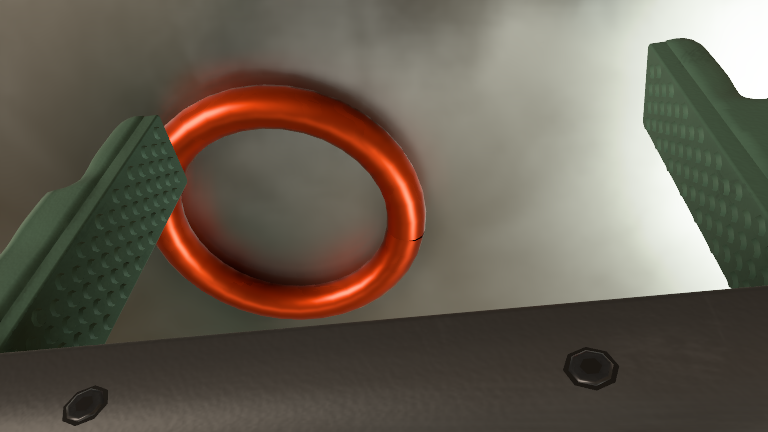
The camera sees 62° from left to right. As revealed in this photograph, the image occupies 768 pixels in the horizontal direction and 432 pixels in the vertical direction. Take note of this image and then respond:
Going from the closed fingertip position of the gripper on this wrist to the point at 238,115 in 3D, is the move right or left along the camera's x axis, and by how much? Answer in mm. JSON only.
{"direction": "left", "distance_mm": 42}

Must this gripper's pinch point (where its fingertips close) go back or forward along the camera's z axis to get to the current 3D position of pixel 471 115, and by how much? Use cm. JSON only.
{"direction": "forward", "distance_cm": 3.2}

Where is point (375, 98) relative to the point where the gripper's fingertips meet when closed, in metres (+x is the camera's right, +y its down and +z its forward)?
(-0.005, -0.010, 0.030)

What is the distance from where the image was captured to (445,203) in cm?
20.2

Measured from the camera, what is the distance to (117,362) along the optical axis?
0.07 metres

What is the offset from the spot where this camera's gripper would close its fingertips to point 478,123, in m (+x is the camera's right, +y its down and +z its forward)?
(0.024, -0.003, 0.033)

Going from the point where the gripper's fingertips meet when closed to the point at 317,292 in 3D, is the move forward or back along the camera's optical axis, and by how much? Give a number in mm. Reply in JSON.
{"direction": "forward", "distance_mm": 67}

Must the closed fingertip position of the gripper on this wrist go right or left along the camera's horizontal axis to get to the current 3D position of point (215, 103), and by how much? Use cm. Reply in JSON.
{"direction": "left", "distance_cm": 4.8}

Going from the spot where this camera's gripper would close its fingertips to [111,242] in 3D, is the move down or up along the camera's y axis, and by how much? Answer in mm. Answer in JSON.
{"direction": "down", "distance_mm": 28}

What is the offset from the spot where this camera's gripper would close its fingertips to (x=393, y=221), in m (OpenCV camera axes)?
(0.000, 0.025, 0.043)

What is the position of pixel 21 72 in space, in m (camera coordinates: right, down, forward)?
(-0.102, -0.040, 0.181)

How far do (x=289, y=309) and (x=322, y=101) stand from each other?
78 mm

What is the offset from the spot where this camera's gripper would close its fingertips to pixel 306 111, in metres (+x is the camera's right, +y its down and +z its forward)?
(-0.024, -0.005, 0.021)

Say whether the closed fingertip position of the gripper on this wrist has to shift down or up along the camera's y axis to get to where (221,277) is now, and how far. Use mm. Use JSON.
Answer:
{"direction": "down", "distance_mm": 43}

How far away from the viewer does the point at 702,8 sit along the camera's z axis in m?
0.16

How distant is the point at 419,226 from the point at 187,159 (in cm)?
7.0

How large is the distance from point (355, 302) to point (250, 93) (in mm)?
79

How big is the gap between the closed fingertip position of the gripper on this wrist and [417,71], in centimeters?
3.0

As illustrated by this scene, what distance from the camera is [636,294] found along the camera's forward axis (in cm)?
22.2

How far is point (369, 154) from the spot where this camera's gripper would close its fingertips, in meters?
0.03
